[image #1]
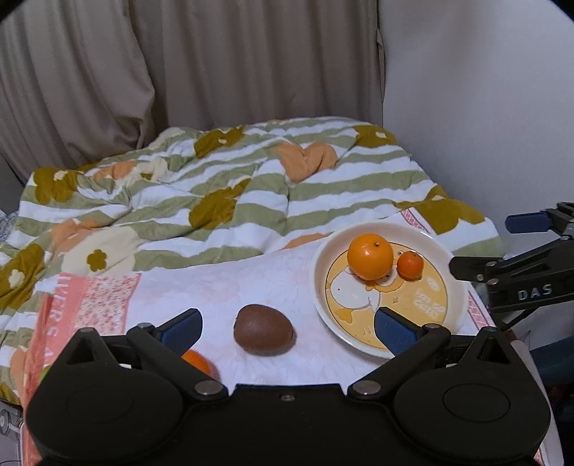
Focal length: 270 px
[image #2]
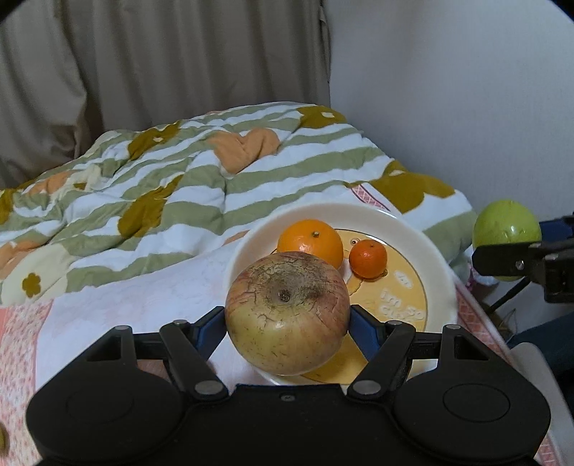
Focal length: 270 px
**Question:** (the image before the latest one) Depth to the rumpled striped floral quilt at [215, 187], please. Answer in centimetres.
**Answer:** 82.3 cm

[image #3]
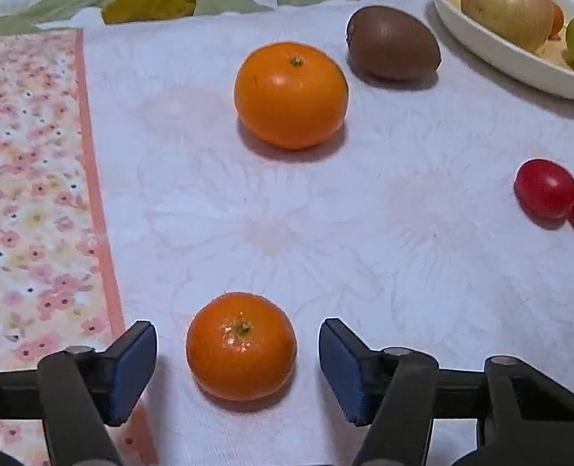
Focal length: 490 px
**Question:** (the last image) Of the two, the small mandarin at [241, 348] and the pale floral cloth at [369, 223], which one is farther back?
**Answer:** The pale floral cloth

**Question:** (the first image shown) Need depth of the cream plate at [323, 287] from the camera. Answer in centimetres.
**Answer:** 32.3 cm

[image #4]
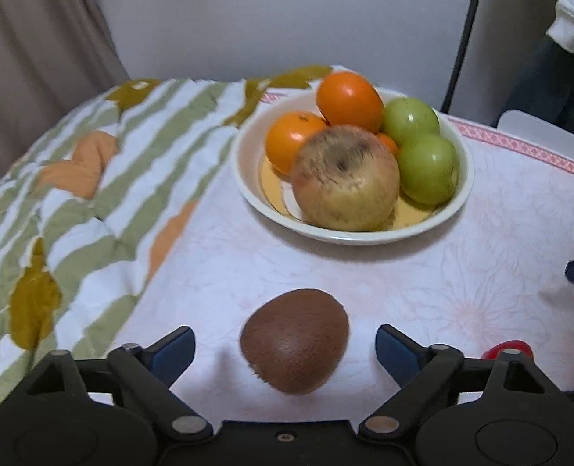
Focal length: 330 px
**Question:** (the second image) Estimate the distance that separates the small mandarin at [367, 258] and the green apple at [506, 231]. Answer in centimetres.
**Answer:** 12.8 cm

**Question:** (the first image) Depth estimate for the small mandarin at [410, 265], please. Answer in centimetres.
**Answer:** 31.5 cm

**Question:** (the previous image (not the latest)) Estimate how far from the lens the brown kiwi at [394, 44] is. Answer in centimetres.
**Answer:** 27.9 cm

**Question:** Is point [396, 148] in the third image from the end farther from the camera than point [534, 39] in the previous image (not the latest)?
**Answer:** Yes

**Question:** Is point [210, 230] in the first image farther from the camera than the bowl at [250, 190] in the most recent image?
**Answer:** Yes

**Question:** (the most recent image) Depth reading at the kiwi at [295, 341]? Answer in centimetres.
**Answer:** 16.0 cm

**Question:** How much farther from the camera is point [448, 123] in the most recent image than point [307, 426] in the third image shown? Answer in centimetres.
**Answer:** 9.8 cm

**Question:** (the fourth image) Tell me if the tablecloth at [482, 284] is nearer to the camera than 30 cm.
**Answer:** Yes

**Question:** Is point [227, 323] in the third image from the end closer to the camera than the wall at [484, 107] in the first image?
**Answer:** Yes

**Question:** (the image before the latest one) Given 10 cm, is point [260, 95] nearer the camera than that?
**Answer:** No

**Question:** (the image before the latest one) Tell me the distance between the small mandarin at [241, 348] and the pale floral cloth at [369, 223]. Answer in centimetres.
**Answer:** 10.2 cm

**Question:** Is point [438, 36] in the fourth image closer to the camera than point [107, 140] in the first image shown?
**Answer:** Yes

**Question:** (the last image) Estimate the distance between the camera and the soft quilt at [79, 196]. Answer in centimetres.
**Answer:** 57.6 cm

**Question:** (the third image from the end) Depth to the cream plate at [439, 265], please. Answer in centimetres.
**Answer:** 22.2 cm

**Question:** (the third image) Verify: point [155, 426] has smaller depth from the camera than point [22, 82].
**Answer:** Yes

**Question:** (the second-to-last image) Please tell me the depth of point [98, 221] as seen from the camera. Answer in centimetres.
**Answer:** 21.1 cm

